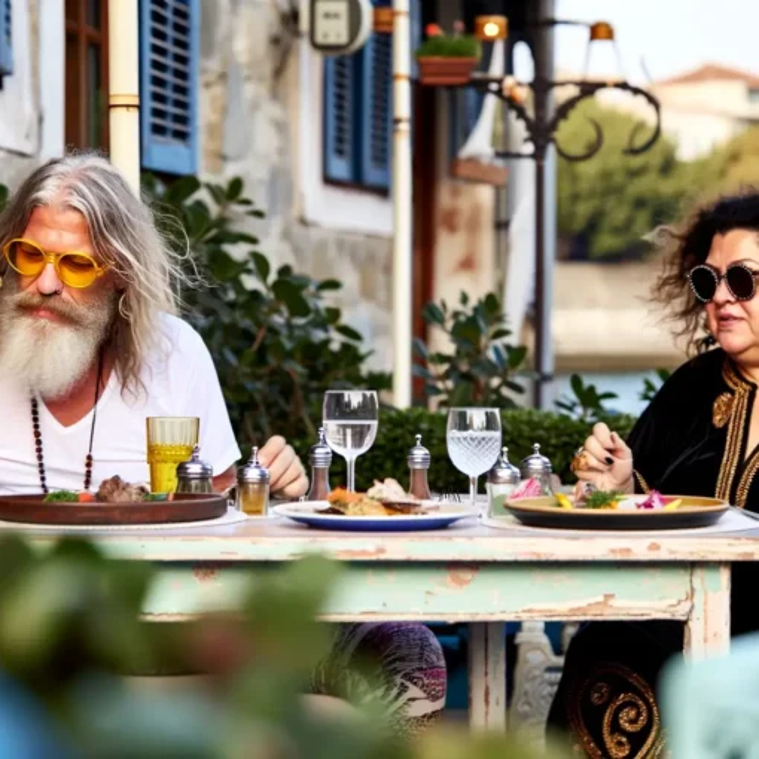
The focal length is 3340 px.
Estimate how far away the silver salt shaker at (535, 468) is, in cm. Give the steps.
Edges: (539, 443), (541, 493)
Physical span ≈ 8.0 cm
Apparent span = √((541 − 539)² + (493 − 443)²) = 50 px
Depth = focal length × physical span / apparent span = 3340 × 8.0 / 50 = 534.4 cm
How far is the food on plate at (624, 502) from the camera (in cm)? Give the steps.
Edges: (554, 499), (681, 500)
Physical span ≈ 18.4 cm
Apparent span = √((681 − 554)² + (500 − 499)²) = 127 px
Depth = focal length × physical span / apparent span = 3340 × 18.4 / 127 = 483.9 cm
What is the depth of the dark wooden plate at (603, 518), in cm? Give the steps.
Edges: (505, 508), (728, 508)
Physical span ≈ 30.8 cm
Apparent span = 728 − 505 = 223 px
Depth = focal length × physical span / apparent span = 3340 × 30.8 / 223 = 461.3 cm
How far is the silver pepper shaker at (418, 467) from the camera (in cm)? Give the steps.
Edges: (418, 433), (418, 499)
Physical span ≈ 10.8 cm
Apparent span = 499 − 433 = 66 px
Depth = focal length × physical span / apparent span = 3340 × 10.8 / 66 = 546.5 cm
